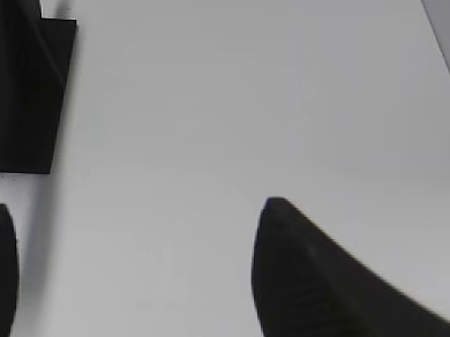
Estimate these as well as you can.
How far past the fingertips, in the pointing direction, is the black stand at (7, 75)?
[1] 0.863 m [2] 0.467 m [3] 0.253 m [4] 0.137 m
[3] 0.253 m
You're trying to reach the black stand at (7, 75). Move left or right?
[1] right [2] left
[2] left
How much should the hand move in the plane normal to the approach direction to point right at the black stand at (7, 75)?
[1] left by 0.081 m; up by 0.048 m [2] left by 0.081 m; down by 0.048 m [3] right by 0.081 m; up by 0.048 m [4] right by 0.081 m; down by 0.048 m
[2] left by 0.081 m; down by 0.048 m
